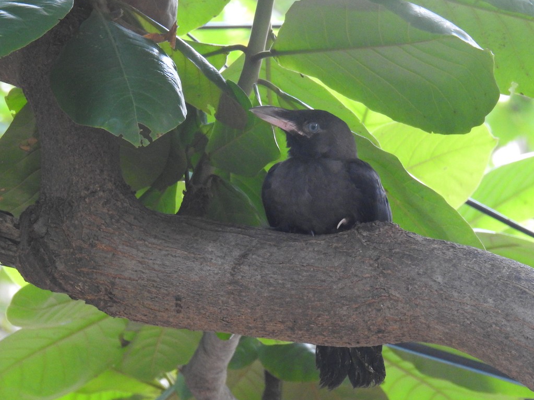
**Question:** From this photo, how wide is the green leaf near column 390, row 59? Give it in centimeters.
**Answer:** 12.2 cm.

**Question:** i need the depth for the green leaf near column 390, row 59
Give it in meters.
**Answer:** 1.010 m.

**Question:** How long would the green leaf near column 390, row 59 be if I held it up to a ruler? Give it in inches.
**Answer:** 9.8 in.

